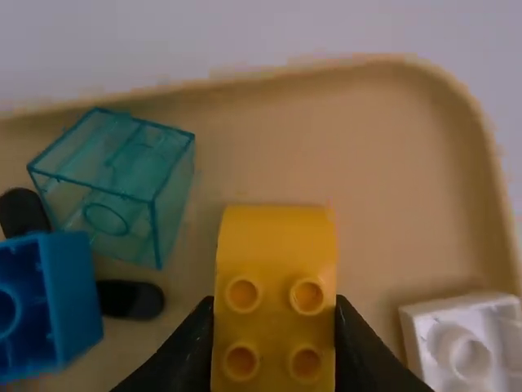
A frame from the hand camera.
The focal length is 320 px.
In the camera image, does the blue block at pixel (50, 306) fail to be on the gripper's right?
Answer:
Yes.
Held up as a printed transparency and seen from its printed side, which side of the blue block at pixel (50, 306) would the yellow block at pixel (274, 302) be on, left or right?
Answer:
Right.
